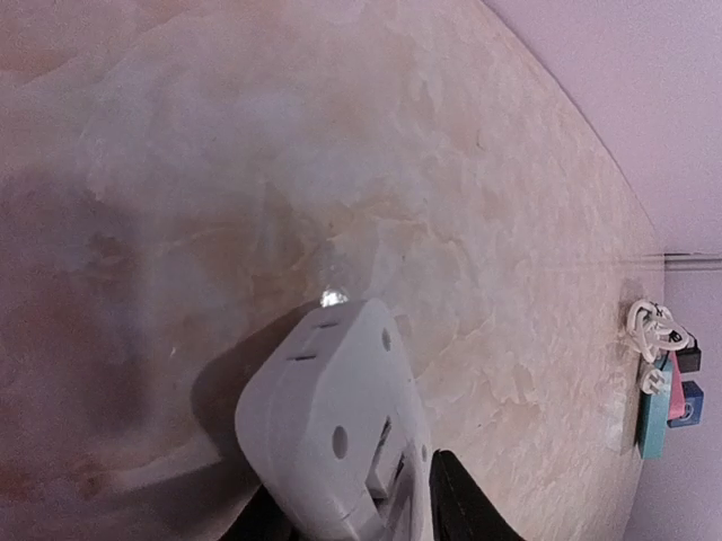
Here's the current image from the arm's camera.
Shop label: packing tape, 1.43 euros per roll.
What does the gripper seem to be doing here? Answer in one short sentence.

It seems to be picking up or placing a white object with rounded corners.

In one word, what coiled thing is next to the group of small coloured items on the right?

Cord

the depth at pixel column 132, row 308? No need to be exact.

It's 8cm away.

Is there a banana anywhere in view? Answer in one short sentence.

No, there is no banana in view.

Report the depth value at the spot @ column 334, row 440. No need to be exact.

Looks like 7cm.

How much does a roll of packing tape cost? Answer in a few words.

1.43 euros per roll

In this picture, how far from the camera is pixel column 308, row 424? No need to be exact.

Approximately 6cm.

